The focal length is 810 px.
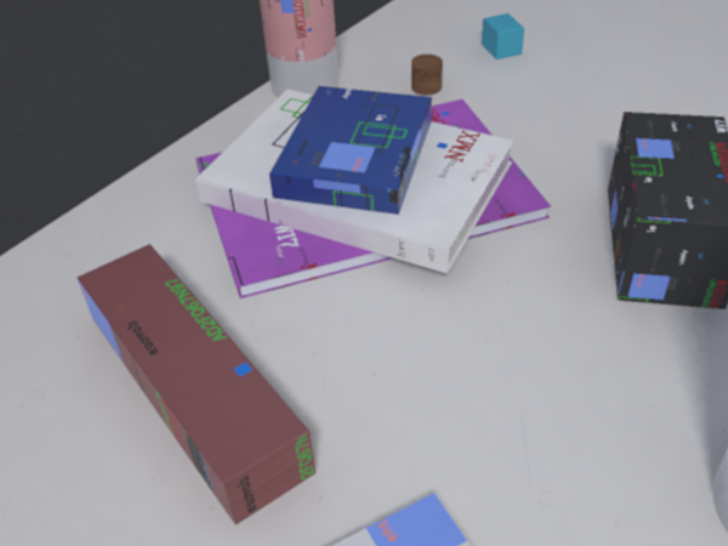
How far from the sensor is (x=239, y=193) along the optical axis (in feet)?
1.85

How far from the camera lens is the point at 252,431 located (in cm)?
40.7

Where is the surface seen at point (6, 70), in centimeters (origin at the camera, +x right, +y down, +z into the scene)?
(-36.5, -20.6, 83.0)

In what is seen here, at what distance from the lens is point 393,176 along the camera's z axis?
533 mm

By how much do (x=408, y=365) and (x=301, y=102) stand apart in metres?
0.26

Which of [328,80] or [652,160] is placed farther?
[328,80]

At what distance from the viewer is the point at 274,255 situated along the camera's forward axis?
1.786 ft

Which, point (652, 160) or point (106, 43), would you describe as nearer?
point (652, 160)

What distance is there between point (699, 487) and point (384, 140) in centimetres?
29.6

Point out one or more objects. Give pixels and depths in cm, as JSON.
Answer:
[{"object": "block", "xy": [502, 35], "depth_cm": 72.7}, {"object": "cylinder", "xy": [426, 74], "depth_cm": 69.0}, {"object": "box", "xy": [199, 382], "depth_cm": 43.1}]

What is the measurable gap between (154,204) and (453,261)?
0.23 metres

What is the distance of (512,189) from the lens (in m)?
0.58

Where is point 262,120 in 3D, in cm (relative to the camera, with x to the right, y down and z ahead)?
(-7.8, -11.8, 62.8)

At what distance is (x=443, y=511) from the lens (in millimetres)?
396

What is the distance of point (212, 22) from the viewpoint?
3.395 ft

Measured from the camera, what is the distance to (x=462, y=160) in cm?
58.0

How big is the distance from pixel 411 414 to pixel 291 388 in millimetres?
72
